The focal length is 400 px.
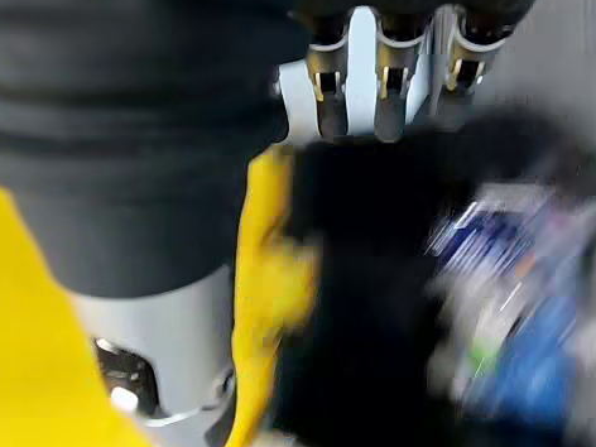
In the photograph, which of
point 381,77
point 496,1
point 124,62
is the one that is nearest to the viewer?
point 124,62

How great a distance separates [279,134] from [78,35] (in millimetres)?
32

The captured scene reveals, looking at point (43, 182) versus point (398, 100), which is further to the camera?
point (398, 100)

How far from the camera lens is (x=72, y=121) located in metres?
0.045

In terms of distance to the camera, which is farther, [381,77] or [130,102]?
[381,77]

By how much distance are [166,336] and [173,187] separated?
2.3cm

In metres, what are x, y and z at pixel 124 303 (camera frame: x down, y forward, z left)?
(0.011, 0.056, 0.024)

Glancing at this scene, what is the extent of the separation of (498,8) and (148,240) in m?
0.087

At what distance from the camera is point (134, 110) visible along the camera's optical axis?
0.149ft

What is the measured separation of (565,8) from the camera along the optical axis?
1.785ft

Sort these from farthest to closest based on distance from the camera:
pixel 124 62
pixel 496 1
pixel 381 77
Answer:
1. pixel 381 77
2. pixel 496 1
3. pixel 124 62

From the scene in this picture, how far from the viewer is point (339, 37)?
0.402 ft

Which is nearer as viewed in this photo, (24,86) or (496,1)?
(24,86)

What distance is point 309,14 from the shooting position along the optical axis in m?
0.088

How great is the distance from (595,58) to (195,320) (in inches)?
25.81

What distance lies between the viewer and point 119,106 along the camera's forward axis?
4.5cm

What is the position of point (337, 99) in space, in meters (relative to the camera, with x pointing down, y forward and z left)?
(-0.050, 0.156, -0.016)

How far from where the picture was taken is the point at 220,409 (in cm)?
7.0

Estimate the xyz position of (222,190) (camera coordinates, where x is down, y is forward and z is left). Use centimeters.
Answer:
(-0.5, 5.6, 1.0)

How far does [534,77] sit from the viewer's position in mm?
558

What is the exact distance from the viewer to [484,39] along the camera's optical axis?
120mm

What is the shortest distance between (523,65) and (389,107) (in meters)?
0.534
